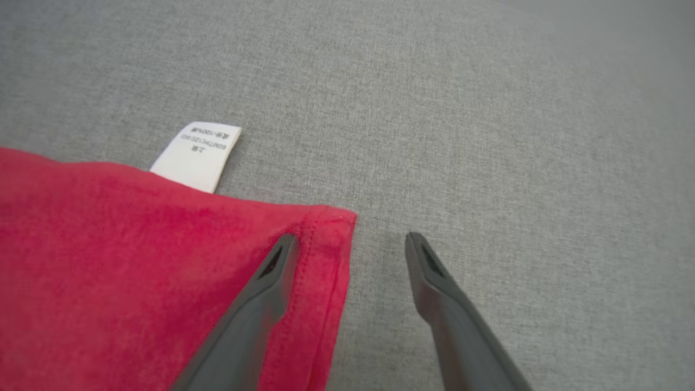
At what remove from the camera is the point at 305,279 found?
3.98 inches

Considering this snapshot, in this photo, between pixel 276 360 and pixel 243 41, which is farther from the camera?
pixel 243 41

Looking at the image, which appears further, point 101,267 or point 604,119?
point 604,119

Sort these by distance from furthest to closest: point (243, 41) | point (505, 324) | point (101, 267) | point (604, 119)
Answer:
point (604, 119)
point (243, 41)
point (505, 324)
point (101, 267)

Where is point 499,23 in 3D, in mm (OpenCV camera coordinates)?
(114, -127, 191)

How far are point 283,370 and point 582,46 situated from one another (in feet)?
0.962

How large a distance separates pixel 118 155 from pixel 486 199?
0.163 meters

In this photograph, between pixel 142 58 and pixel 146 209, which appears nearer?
pixel 146 209

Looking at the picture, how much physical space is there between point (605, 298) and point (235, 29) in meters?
0.233

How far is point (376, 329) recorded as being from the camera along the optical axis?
0.102 meters

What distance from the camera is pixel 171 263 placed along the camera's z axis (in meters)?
0.096

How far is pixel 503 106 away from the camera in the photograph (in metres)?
0.155

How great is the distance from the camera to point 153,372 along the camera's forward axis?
0.277ft

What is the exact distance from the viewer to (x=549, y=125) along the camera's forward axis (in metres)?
0.156

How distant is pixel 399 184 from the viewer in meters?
0.124

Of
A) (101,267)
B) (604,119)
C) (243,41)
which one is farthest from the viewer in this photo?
(604,119)

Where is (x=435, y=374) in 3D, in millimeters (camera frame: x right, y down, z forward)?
(34, 67, 100)

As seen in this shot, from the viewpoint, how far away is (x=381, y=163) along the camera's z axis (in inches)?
4.98

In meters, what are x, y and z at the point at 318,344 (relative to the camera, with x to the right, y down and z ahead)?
(-0.009, 0.053, 0.096)

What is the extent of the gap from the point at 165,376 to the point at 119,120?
10.3 centimetres

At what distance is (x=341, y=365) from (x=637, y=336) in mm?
145

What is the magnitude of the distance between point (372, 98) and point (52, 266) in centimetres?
14.7

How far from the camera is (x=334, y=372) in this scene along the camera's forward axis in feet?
0.311
